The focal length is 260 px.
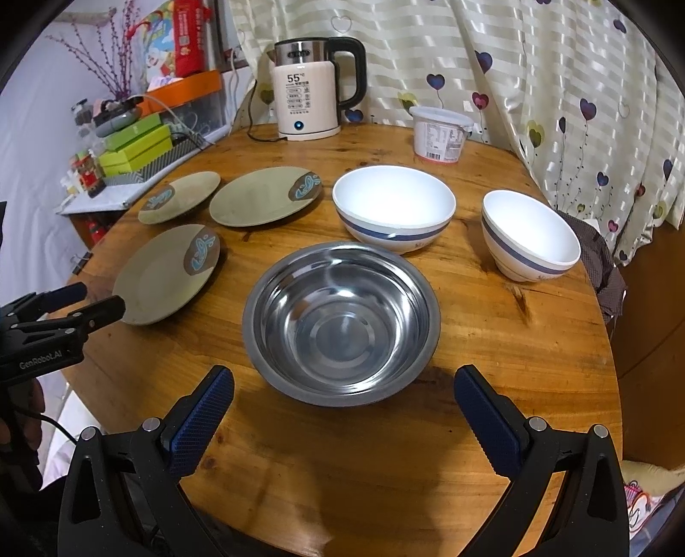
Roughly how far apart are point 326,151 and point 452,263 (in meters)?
0.339

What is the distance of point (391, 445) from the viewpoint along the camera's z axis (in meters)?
0.147

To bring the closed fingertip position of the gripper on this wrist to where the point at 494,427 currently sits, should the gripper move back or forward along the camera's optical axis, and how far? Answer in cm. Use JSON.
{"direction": "back", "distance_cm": 6.2}

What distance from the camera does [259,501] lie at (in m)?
0.123

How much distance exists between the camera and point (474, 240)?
0.891 ft

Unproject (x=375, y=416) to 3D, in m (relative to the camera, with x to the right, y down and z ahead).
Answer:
(0.022, 0.084, 0.161)

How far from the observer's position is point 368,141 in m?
0.481

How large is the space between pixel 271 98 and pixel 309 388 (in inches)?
32.67

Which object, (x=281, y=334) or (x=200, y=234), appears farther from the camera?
(x=200, y=234)

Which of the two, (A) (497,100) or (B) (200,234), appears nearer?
(B) (200,234)

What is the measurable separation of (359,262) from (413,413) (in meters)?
0.120

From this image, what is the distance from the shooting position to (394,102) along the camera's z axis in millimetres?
536

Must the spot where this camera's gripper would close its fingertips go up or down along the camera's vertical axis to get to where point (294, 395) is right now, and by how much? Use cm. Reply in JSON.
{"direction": "down", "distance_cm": 2.0}

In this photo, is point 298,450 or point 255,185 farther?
point 255,185

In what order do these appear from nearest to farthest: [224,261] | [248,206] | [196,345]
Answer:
[196,345]
[224,261]
[248,206]

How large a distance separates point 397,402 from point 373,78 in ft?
2.188

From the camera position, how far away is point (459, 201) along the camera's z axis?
1.072 ft

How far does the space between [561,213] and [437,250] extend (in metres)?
0.634

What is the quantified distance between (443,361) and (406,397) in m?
0.041

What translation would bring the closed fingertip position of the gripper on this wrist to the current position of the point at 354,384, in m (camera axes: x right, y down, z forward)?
(0.007, 0.028, 0.045)

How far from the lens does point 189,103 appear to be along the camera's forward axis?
53.7 cm

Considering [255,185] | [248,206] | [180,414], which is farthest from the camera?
[255,185]

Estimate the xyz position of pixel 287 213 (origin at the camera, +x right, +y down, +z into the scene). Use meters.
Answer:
(-0.060, -0.086, 0.278)

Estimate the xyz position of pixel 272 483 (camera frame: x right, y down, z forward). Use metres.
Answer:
(-0.044, 0.123, 0.131)

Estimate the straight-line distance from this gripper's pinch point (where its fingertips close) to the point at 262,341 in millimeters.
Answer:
62

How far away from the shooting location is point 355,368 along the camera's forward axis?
183 millimetres

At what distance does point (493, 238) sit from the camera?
199 millimetres
